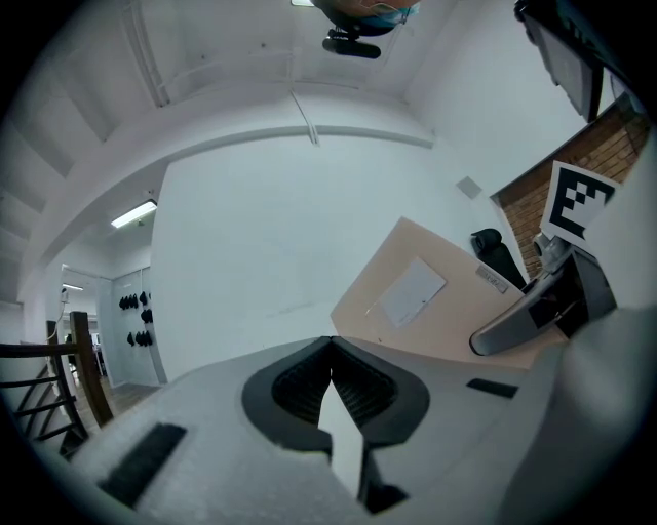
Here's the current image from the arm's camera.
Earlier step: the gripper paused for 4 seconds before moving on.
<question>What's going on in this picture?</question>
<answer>A fisheye camera looks past a dark gripper holding something pale and flat, with a beige surface, a black-and-white marker and a doorway to another area in a bright room.</answer>
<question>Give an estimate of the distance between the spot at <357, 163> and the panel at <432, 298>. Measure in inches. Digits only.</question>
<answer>40.5</answer>
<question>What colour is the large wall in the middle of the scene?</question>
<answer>The large wall is white.</answer>
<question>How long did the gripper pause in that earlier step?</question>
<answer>It paused for 4 seconds.</answer>
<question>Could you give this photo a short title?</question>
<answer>Wrist view in a white room</answer>
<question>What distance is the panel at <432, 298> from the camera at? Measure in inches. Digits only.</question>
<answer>6.8</answer>
